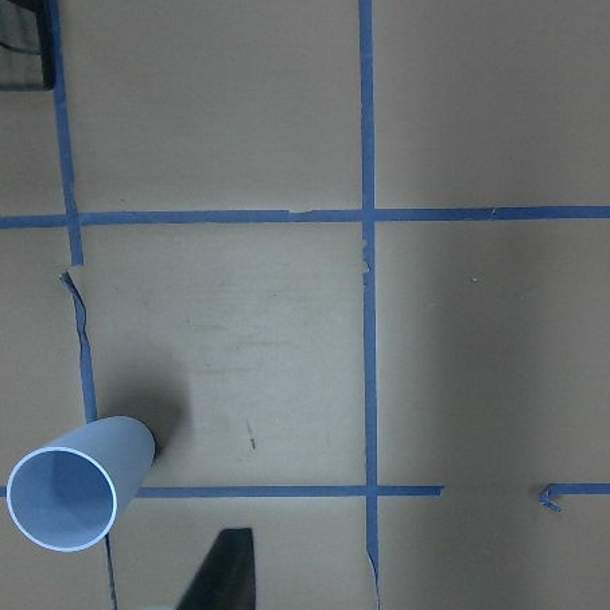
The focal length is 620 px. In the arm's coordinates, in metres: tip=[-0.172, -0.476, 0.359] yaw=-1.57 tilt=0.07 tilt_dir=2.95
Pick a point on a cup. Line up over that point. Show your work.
Cup: at (72, 485)
Spot straight below the gripper: (412, 311)
Gap right in the image ~ -0.274 m
Gap up in the image ~ -0.132 m
Image right, in the arm's axes = (cos(yaw), sin(yaw)) = (cos(-1.57), sin(-1.57)) = (0.001, -1.000)
Image up, in the arm's axes = (-sin(yaw), cos(yaw)) = (1.000, 0.001)
Move = gap right * image right + gap up * image up = -0.274 * (0.001, -1.000) + (-0.132) * (1.000, 0.001) = (-0.132, 0.274) m
Goal = tip + move = (-0.172, -0.476) + (-0.132, 0.274) = (-0.304, -0.202) m
Distance to move = sqrt((-0.132)**2 + 0.274**2) = 0.304 m
Lined up already (within 0.02 m)? 0.304 >= 0.02, so no
